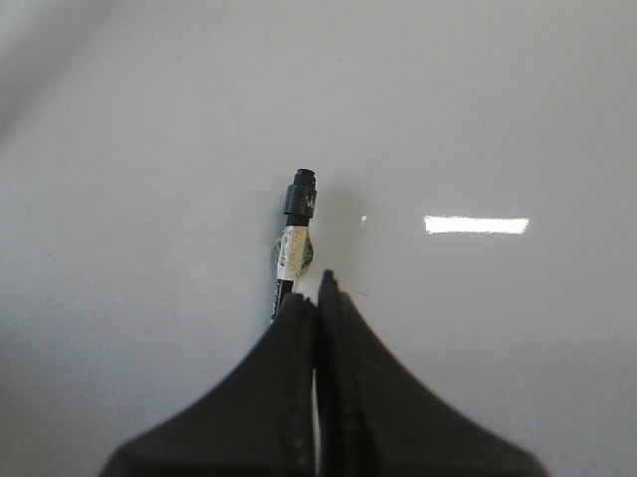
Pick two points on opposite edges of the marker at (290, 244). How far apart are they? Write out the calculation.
Actual span ≈ 1.7 cm
Opposite edges: (281, 243), (304, 247)
Span in the image = sqrt((304 - 281)^2 + (247 - 243)^2) = 23 px
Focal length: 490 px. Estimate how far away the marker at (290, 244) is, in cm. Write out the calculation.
Depth = focal length * actual span / span in the image = 490 * 1.7 / 23 = 36.2 cm
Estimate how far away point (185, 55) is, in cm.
39.5
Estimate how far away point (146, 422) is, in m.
0.358
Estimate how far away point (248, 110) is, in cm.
38.7
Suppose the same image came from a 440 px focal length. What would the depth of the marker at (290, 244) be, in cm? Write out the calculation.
Depth = focal length * actual span / span in the image = 440 * 1.7 / 23 = 32.5 cm
